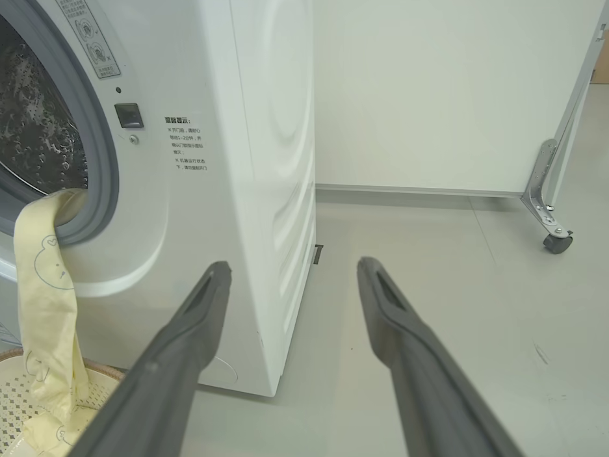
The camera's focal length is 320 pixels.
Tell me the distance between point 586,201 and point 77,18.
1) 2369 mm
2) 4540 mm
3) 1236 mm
3
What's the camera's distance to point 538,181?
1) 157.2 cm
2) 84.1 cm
2
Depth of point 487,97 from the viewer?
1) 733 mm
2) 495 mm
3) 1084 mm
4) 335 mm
1
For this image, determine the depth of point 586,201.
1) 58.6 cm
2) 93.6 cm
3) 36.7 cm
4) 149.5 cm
2
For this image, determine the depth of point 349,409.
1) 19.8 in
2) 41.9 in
1
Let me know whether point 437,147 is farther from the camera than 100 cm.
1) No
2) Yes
1
